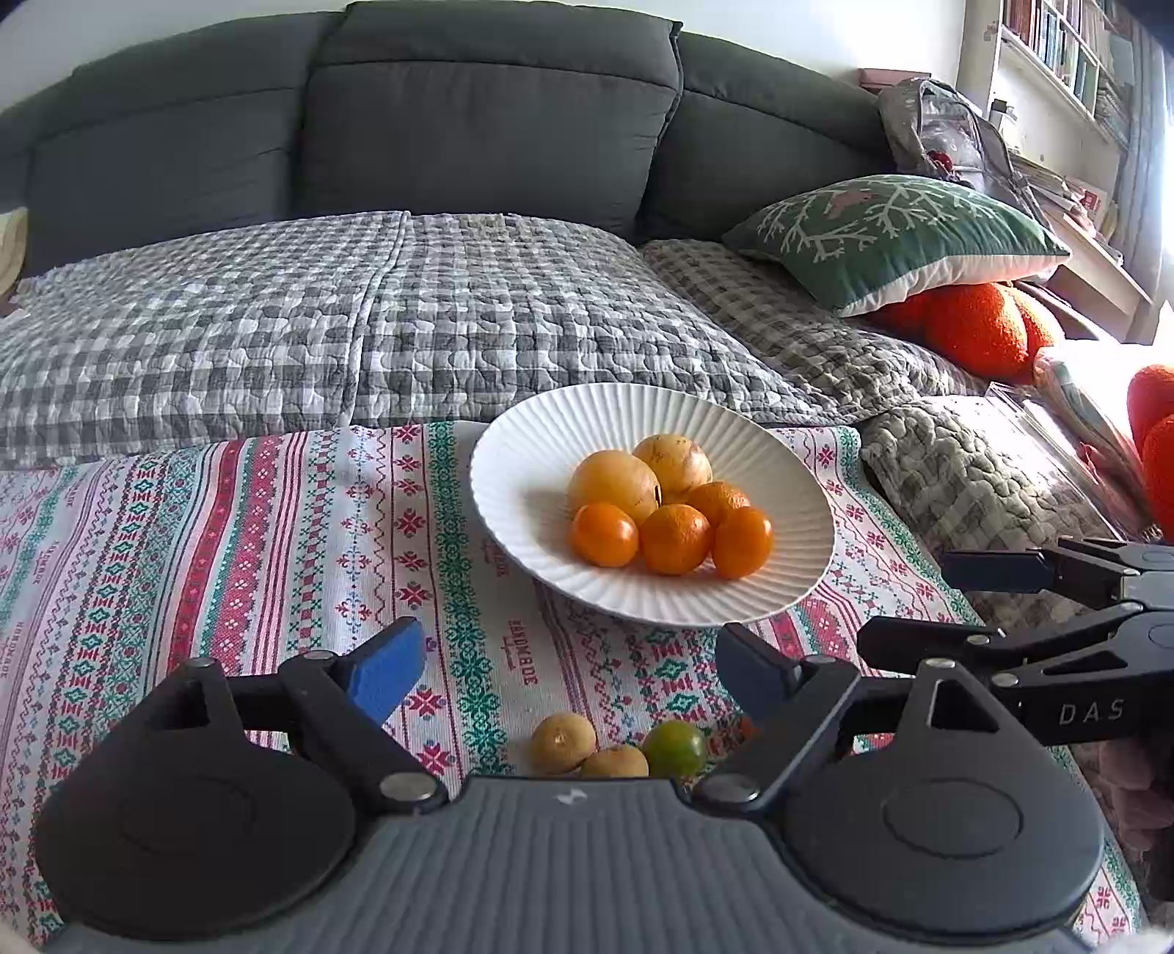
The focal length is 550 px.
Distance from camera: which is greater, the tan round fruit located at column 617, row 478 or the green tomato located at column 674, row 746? the tan round fruit
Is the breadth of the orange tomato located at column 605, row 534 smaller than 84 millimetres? yes
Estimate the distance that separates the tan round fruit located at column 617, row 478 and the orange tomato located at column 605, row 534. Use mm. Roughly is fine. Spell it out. thirty-four millimetres
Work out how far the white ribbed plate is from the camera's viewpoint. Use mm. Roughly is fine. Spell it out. three hundred twenty-five millimetres
